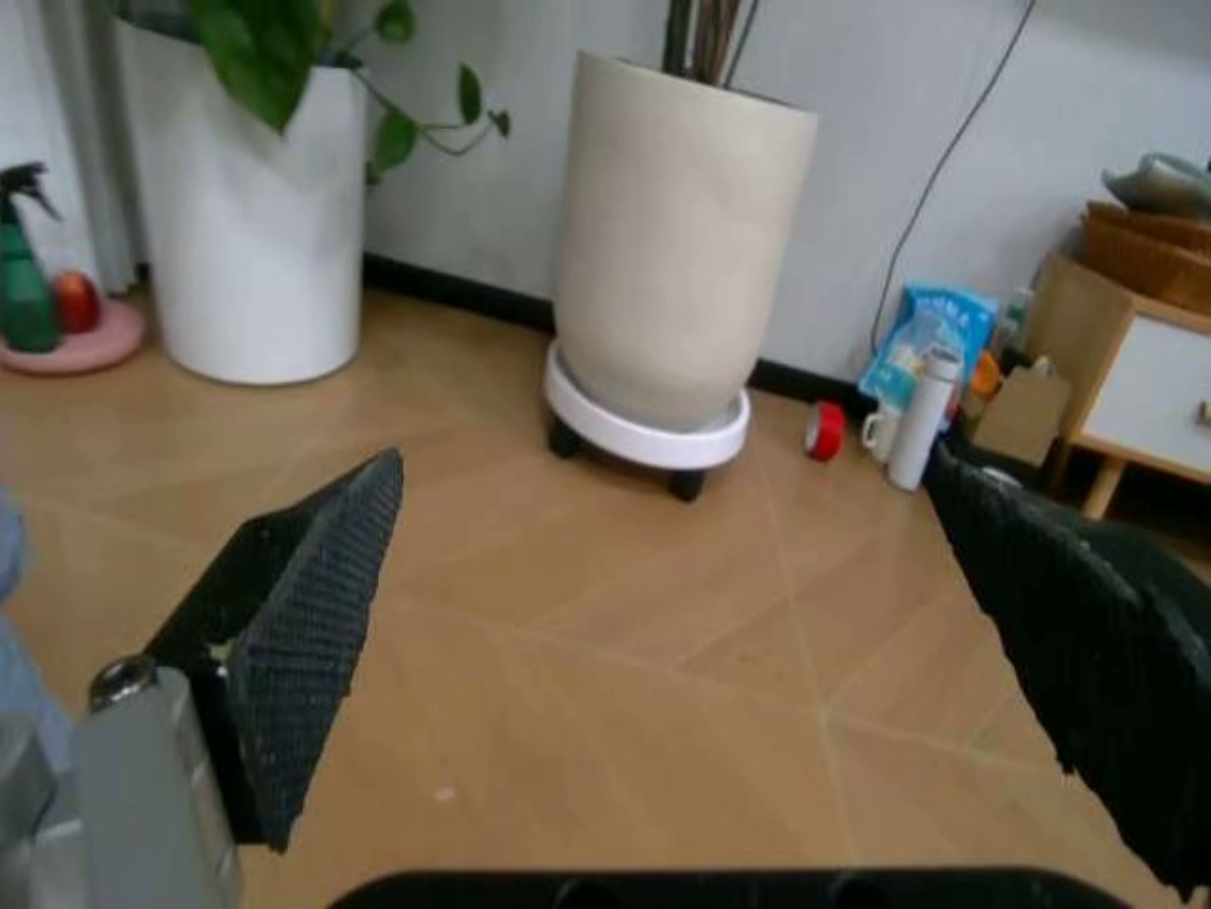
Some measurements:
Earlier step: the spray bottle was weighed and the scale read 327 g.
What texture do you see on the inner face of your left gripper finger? Fine ridges
How wide is the white plant pot seen at 672,247 from the gripper's point of view, in mm? Use a full sentence. The white plant pot seen at 672,247 is approximately 364mm in width.
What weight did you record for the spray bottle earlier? The spray bottle's recorded weight was 327 g.
What's the depth to the white plant pot seen at 672,247, in mm? Use a full sentence. The distance from the camera to the white plant pot seen at 672,247 is 941mm.
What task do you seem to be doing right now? It isn't clear, as my gripper is open and empty over the floor, though I may be about to pick something up.
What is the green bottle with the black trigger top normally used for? It is normally used for spraying liquid, such as misting plants with water.
